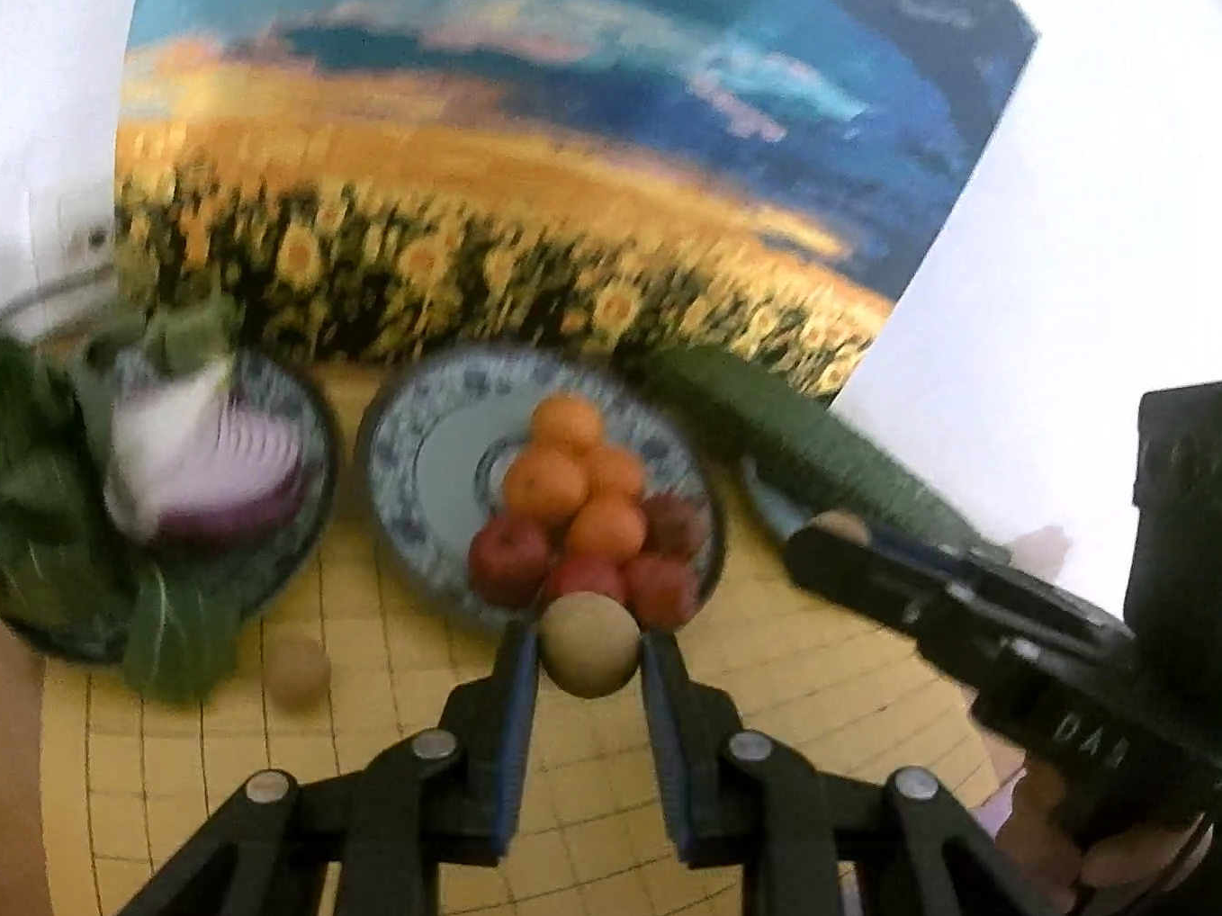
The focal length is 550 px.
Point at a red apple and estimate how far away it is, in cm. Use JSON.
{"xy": [508, 560], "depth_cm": 19.4}
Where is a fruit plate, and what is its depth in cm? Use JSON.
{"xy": [438, 438], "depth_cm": 25.4}
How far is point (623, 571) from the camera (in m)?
0.208
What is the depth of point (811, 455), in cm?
28.9
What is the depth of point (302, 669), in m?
0.155
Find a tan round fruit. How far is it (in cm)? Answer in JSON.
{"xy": [588, 633], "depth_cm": 11.8}
